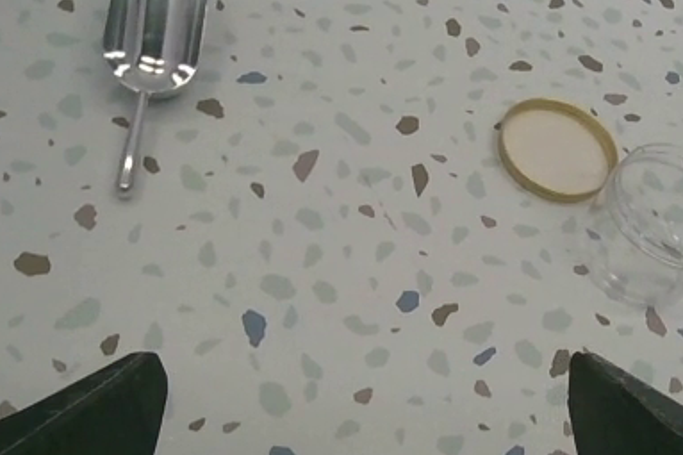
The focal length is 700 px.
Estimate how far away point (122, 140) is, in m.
0.425
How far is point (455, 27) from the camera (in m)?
0.539
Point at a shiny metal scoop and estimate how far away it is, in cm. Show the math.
Pixel: (154, 24)
Edge pixels: (104, 54), (195, 70)
Apparent size = √((195 − 104)² + (70 − 54)²) = 92 px
Real size ≈ 5.4 cm
Distance = focal length × real size / apparent size = 700 × 5.4 / 92 = 41.1 cm
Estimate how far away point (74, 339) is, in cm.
35.5
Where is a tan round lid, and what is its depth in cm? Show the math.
Pixel: (555, 148)
Edge pixels: (505, 118), (603, 180)
Apparent size = √((603 − 505)² + (180 − 118)²) = 116 px
Real size ≈ 8.1 cm
Distance = focal length × real size / apparent size = 700 × 8.1 / 116 = 48.9 cm
